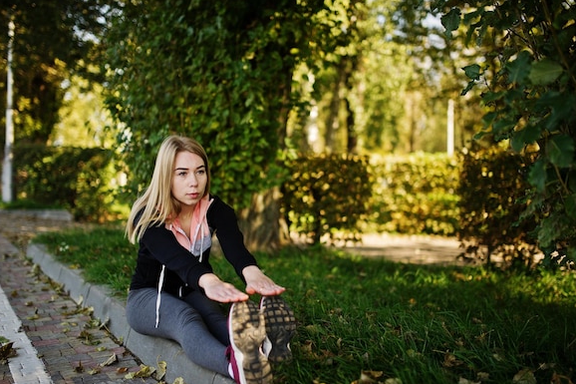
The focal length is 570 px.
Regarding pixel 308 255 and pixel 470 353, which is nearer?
pixel 470 353

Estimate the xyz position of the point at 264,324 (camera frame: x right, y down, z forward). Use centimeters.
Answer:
(-11, 65, 276)

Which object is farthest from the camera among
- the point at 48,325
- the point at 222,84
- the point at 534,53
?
the point at 222,84

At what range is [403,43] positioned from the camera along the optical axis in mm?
17780

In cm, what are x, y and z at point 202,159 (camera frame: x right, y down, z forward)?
(-56, -22, 374)

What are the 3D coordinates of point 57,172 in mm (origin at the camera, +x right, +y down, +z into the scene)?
(-6066, -523, 14896)

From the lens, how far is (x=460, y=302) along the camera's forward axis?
4907 mm

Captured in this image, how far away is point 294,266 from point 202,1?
3230 mm

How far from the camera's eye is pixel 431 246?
10.7 meters

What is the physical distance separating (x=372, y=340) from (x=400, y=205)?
981 centimetres

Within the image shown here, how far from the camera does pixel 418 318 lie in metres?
3.83

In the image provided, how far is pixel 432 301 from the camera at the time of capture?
505 cm

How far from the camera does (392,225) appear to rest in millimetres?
12982

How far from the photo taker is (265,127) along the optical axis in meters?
7.08

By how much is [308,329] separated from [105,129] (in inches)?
190

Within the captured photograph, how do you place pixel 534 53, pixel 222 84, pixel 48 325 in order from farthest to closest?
pixel 222 84
pixel 48 325
pixel 534 53

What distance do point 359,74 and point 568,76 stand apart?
1829 cm

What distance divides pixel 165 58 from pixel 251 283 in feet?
14.3

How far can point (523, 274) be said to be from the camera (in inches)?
249

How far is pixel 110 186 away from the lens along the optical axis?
47.1 feet

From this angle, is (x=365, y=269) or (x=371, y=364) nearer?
(x=371, y=364)

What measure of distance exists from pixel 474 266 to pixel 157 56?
4.81 metres

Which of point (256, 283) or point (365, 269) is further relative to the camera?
point (365, 269)
